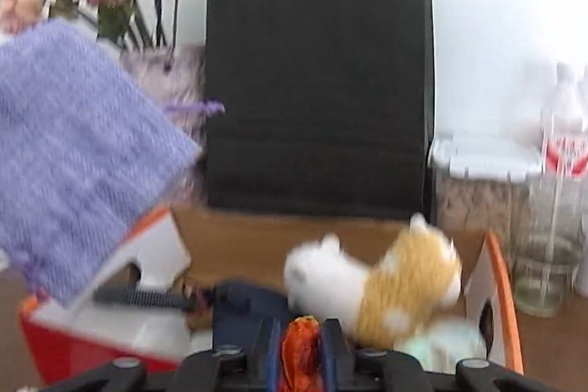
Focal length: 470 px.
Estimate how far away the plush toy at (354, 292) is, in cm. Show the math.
True span ≈ 13.1 cm
Edge pixels: (293, 306), (461, 268)
Apparent span = √((461 − 293)² + (306 − 268)²) = 172 px
Depth = focal length × true span ÷ apparent span = 470 × 13.1 ÷ 172 = 35.8 cm
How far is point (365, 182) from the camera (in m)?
0.490
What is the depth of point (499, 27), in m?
0.482
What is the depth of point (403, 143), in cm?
45.7
